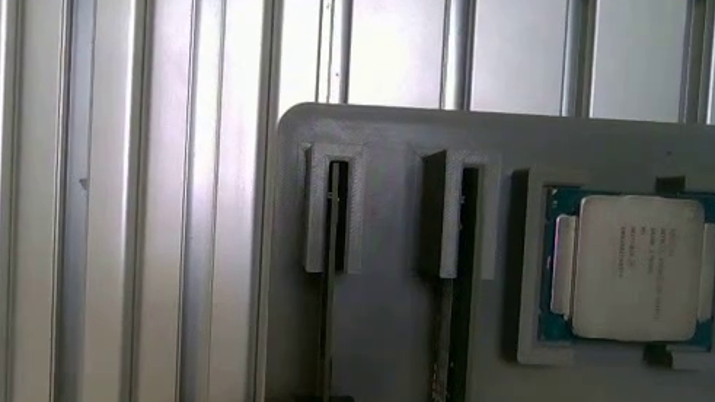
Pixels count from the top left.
To fit around the square silver processor, the fingers should spread 1.5 inches.
The ram sits 6.8 inches from the camera.
From the viewpoint of this photo, the square silver processor is 6.5 inches away.
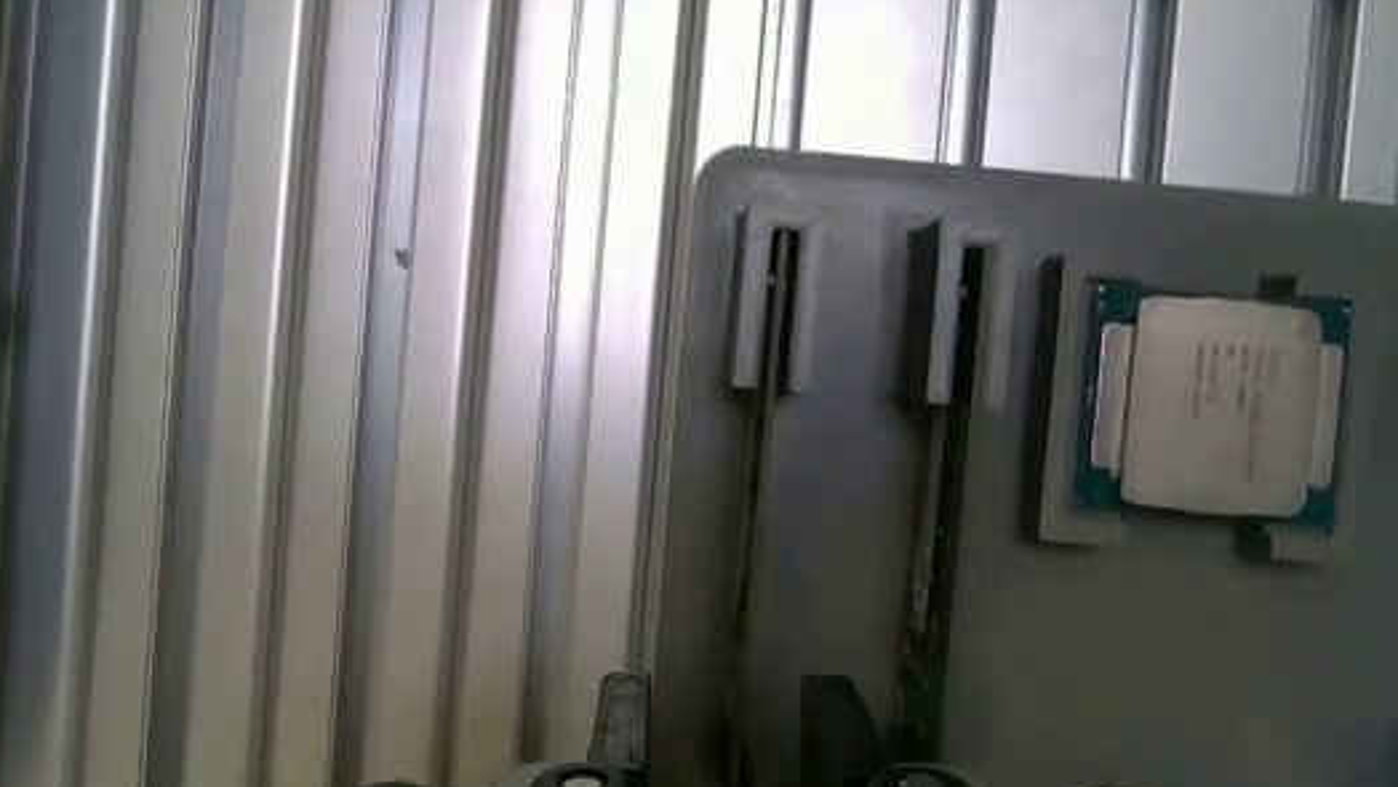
To fit around the processor, the fingers should spread 2.0 inches.
The processor sits 8.1 inches from the camera.
From the viewpoint of this photo, the ram is 8.5 inches away.
